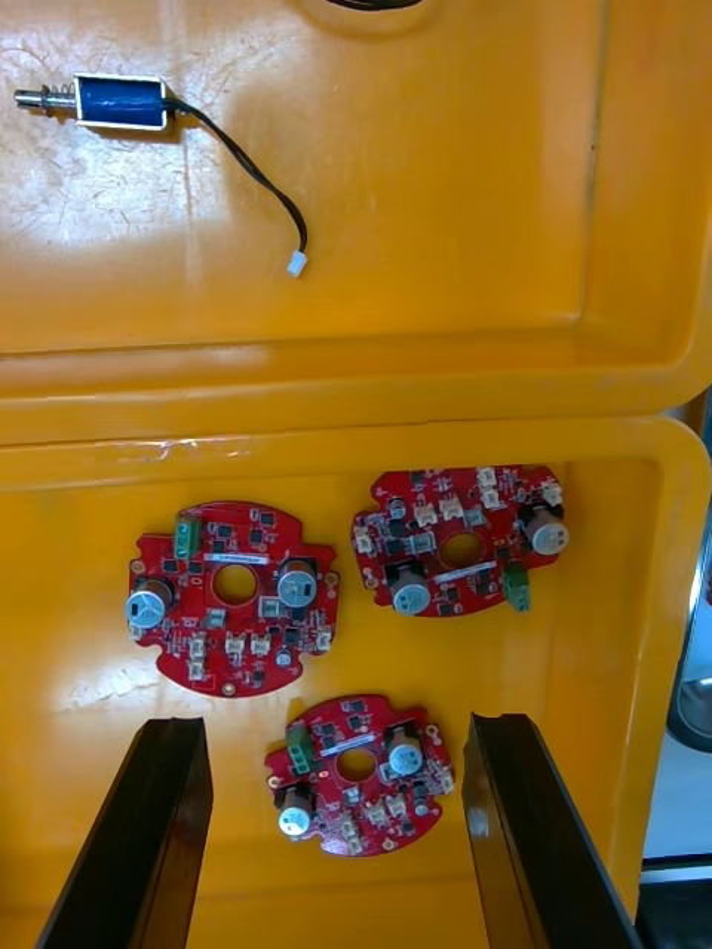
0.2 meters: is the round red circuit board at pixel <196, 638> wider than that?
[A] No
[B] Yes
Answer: [A]
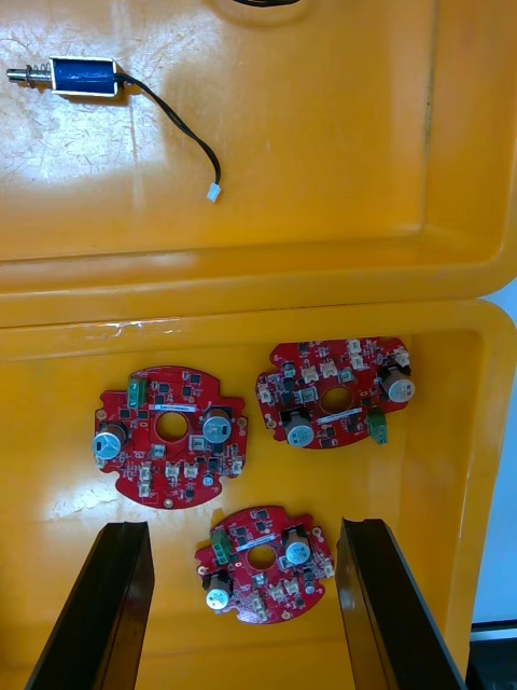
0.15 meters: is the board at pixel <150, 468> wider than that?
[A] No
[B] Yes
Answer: [A]
